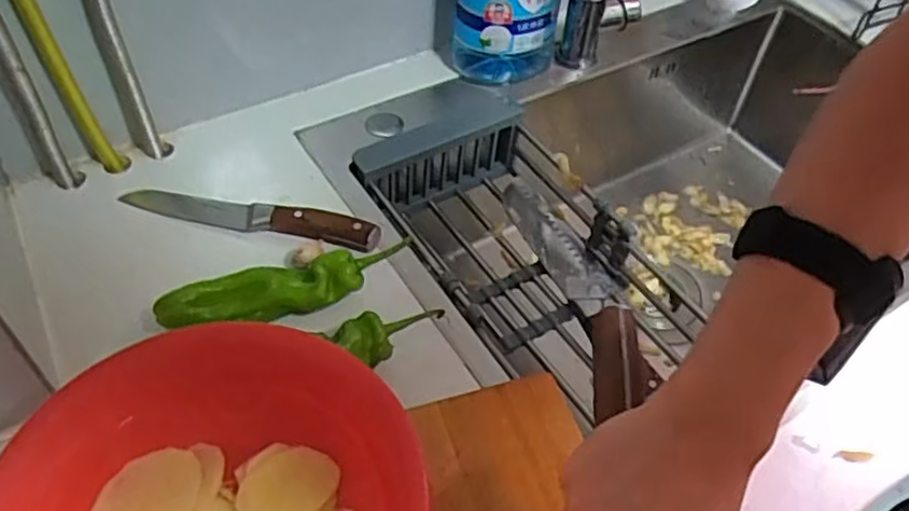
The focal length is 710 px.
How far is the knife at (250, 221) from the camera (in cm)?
60.5
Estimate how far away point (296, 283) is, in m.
0.527
